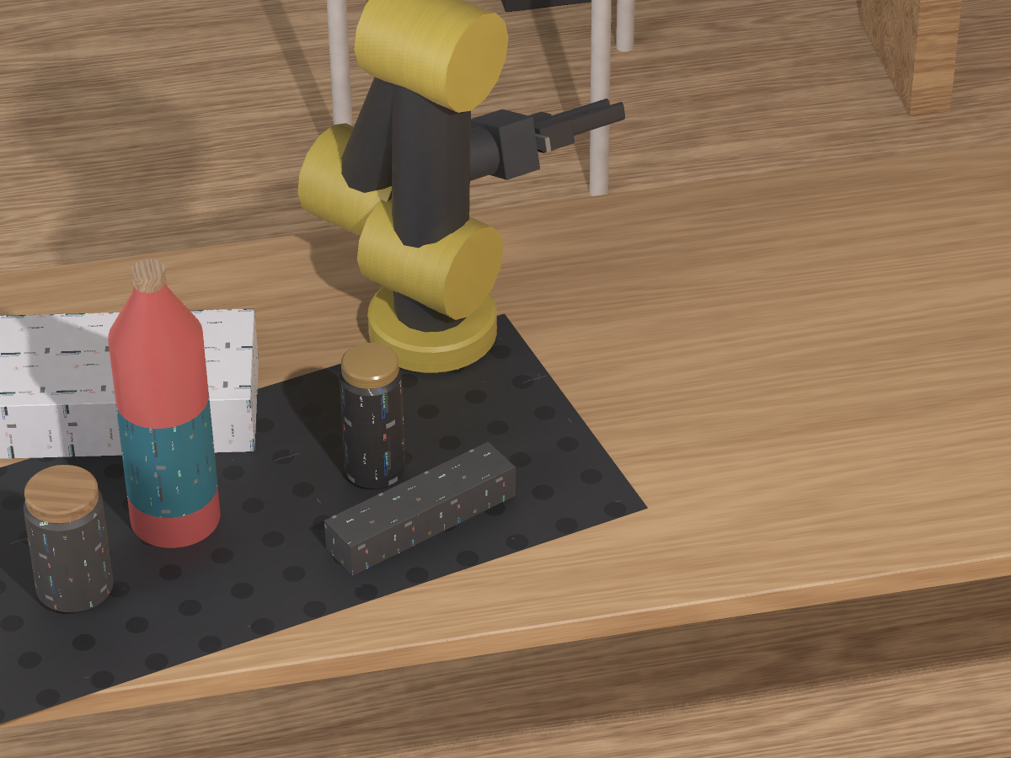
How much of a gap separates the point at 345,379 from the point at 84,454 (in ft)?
0.988

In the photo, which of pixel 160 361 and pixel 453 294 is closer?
pixel 160 361

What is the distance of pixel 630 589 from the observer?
2912mm

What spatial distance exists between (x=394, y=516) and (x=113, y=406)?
1.023ft

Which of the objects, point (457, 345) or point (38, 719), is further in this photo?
point (457, 345)

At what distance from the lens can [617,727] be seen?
3.713m

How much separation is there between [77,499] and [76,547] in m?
0.048

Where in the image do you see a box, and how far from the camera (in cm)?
[419,508], 294.1 cm

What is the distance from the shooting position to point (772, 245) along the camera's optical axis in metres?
3.309

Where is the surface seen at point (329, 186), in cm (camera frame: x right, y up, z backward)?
(-18.1, 19.8, -314.8)

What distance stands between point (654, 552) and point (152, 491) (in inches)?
19.09

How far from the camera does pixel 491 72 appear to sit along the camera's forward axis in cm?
297.7

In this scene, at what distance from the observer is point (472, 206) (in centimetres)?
450.0

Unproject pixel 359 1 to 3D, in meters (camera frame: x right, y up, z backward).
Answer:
(-0.235, 0.608, -4.912)

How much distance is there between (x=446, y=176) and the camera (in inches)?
119.22

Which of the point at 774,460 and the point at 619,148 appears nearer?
the point at 774,460

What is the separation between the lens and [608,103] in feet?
10.966

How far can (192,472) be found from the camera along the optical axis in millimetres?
2907
